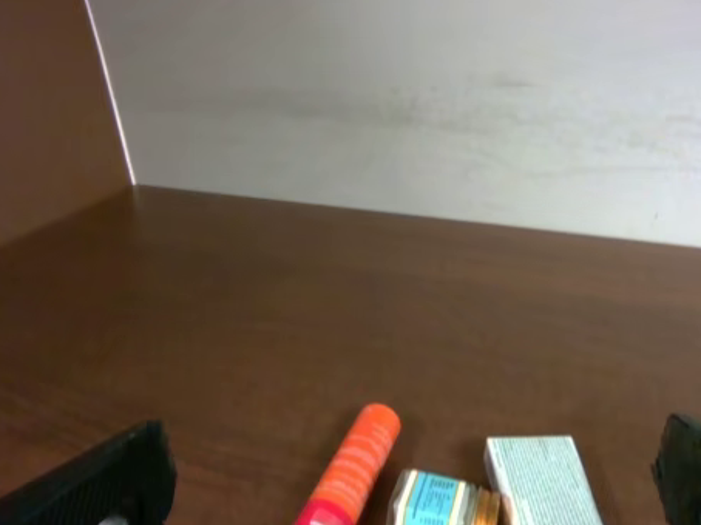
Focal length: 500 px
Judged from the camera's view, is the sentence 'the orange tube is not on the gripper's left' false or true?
false

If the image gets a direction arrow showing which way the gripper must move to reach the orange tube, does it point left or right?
left

